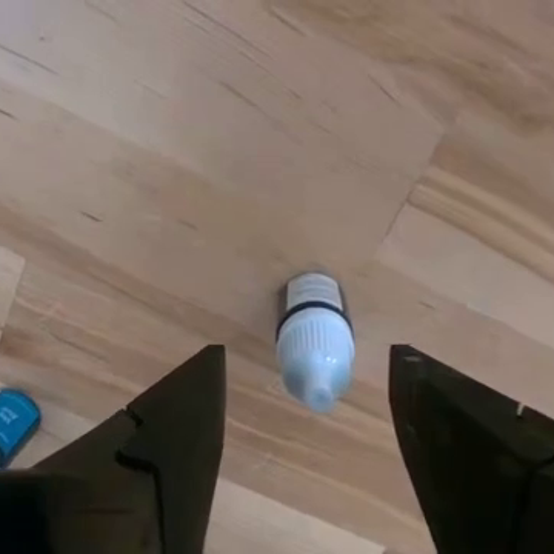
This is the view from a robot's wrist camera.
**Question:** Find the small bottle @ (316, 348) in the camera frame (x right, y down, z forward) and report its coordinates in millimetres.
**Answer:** (11, 14, 103)

